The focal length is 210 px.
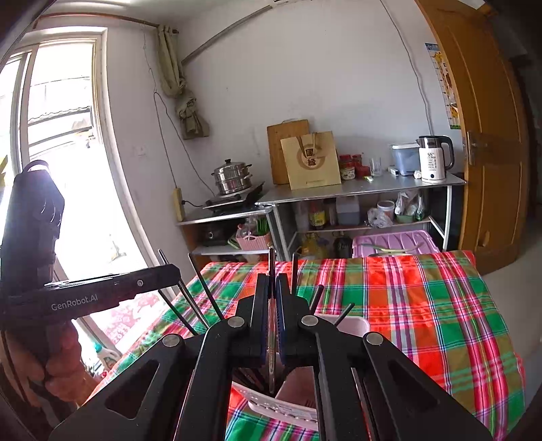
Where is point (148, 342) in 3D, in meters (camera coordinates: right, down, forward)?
(-0.276, 0.263, 0.365)

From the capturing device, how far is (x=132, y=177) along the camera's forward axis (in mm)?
1086

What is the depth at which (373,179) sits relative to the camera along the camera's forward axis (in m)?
1.094

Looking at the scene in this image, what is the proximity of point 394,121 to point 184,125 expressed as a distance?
1592 mm

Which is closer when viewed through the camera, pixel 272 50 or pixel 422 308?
pixel 422 308

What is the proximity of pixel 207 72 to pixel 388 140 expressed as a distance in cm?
150.8

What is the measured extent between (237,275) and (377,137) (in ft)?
4.178

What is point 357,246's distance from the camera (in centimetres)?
124.0

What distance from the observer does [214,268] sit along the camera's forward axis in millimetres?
624

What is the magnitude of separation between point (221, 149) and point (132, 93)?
87.0 centimetres

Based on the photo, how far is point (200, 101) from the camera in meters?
1.456

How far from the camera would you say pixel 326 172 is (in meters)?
1.167

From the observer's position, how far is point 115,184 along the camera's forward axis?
1.038 m

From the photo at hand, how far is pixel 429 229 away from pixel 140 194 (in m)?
1.937

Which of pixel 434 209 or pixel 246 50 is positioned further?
pixel 246 50

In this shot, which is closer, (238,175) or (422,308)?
(422,308)

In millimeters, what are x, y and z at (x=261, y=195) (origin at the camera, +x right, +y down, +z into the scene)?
(-57, -224, 1441)

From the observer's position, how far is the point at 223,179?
1.338m

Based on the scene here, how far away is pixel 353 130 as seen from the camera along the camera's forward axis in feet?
4.037

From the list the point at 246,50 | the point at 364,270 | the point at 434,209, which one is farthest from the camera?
the point at 246,50

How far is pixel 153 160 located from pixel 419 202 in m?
1.815

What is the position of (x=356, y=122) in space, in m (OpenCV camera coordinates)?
(0.593, -0.709, 1.199)

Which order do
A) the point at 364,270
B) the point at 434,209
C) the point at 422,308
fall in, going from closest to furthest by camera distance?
the point at 422,308 → the point at 364,270 → the point at 434,209
